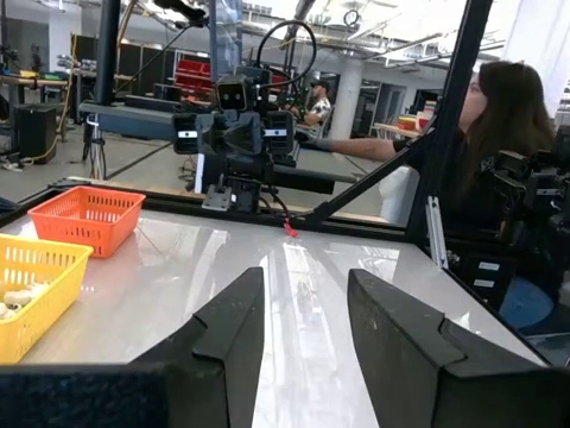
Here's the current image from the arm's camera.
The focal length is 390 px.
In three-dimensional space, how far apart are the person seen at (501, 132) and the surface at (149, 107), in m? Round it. About 1.01 metres, straight-line.
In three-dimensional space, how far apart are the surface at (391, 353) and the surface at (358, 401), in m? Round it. About 0.30 metres, straight-line.
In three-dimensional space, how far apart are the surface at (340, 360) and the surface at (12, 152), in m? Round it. About 4.25 metres, straight-line.
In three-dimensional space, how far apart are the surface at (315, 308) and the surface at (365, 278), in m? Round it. About 0.40 metres, straight-line.
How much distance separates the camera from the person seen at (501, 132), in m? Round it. It's 0.92 metres away.
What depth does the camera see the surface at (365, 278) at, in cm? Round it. Around 10 centimetres.
